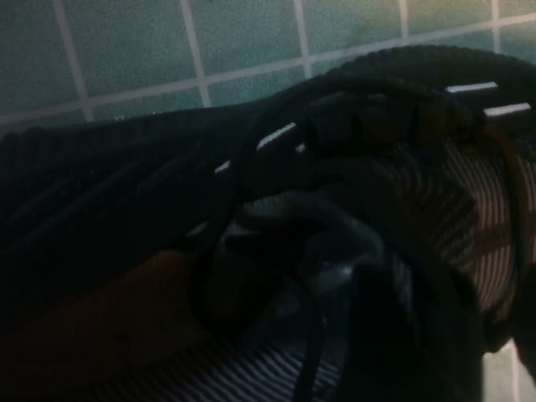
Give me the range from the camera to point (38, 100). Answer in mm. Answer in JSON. {"result_mm": 172}
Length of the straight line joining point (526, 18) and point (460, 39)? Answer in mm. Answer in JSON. {"result_mm": 33}
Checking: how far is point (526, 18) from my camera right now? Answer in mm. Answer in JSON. {"result_mm": 214}
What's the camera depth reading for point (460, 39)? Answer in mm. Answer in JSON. {"result_mm": 209}
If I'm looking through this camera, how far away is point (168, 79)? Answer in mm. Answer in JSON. {"result_mm": 182}
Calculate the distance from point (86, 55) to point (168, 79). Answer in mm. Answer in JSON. {"result_mm": 28}
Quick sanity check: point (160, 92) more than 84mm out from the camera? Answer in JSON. {"result": true}
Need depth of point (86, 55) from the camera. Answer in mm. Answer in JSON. {"result_mm": 174}
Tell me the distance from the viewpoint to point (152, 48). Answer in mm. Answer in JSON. {"result_mm": 178}
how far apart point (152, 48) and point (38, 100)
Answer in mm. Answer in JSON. {"result_mm": 42}
